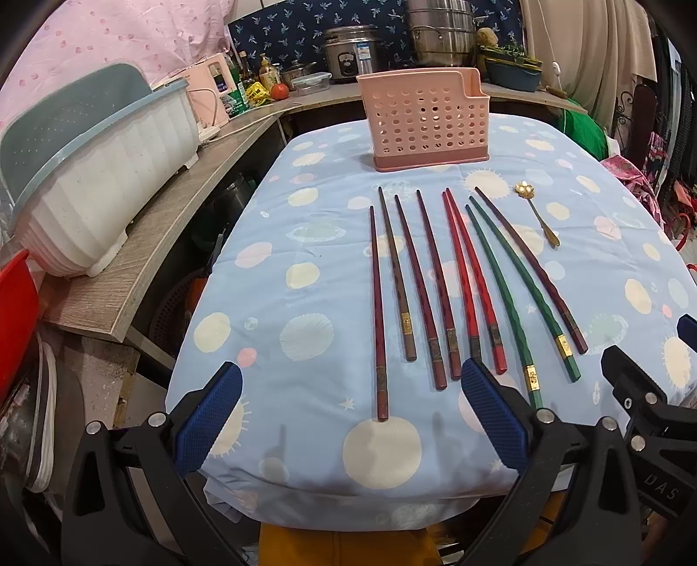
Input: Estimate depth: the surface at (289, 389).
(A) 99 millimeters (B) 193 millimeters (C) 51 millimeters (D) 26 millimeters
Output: B
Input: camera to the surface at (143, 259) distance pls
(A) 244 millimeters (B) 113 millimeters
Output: A
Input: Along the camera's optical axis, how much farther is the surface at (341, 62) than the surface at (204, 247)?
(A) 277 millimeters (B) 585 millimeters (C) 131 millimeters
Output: C
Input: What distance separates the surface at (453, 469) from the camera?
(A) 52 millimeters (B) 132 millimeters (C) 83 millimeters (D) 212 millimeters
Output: B
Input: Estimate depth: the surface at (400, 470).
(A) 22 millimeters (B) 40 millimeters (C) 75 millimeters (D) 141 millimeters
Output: D
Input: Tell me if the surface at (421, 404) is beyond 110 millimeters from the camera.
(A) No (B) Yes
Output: B
